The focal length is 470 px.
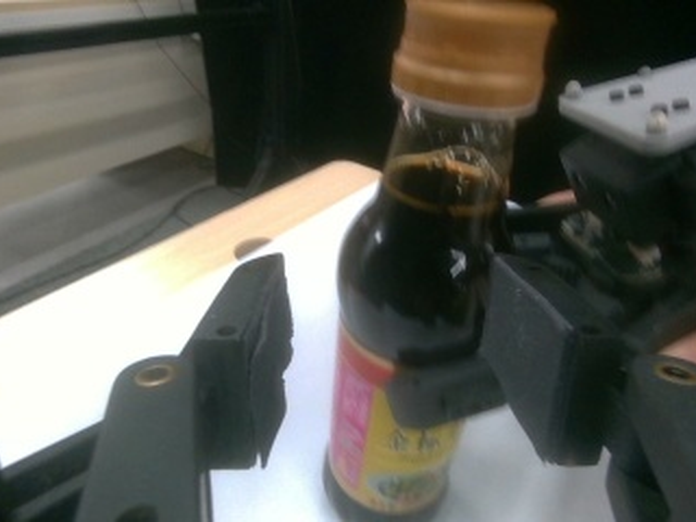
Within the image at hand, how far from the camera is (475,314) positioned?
0.502 ft

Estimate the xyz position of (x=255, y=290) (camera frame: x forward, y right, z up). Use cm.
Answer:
(8.8, -1.7, -0.5)

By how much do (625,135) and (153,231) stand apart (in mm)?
1697

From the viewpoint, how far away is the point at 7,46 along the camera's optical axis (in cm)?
81.4

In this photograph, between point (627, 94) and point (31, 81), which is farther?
point (31, 81)

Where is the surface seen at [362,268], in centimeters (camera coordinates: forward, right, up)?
(15.7, 0.5, -0.3)

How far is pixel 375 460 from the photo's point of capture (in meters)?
0.19

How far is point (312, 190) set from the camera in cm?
59.5

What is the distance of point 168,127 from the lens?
1.65 m

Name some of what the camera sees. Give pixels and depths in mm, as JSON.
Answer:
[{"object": "bottle", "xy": [414, 327], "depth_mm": 152}]

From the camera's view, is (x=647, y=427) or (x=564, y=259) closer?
(x=647, y=427)

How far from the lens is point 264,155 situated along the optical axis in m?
1.49

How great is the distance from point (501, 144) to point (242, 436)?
0.338ft

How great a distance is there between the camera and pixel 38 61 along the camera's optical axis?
1218mm

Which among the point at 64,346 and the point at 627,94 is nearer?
the point at 627,94

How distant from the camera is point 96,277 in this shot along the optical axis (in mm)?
423

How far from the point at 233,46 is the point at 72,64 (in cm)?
45.1

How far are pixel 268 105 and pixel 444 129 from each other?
1.33 meters
